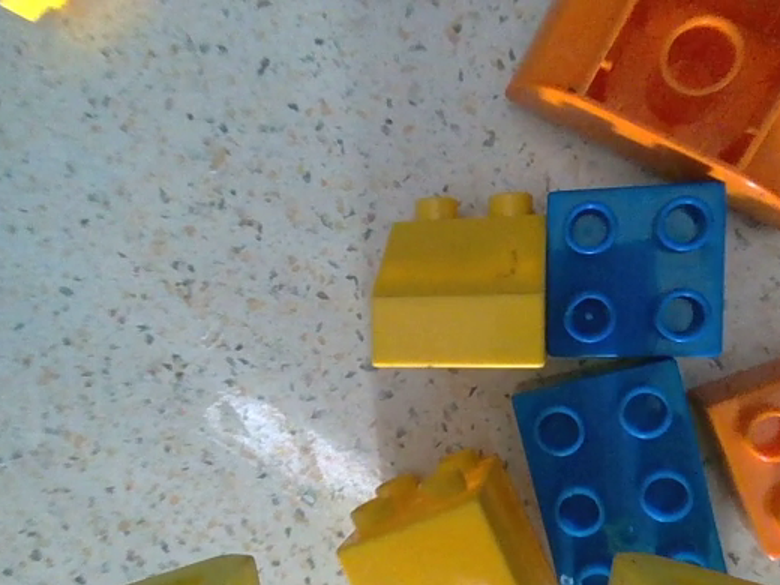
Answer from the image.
- camera-to-long blue brick at (624, 480) distance (centimeters): 11.1
- distance from the long blue brick at (624, 480) to the sloped yellow brick at (459, 308) (centimeters): 4.6
- the sloped yellow brick at (459, 308) measured width (centimeters): 3.1
- the square blue brick at (635, 270) distance from lens (centimeters): 10.7
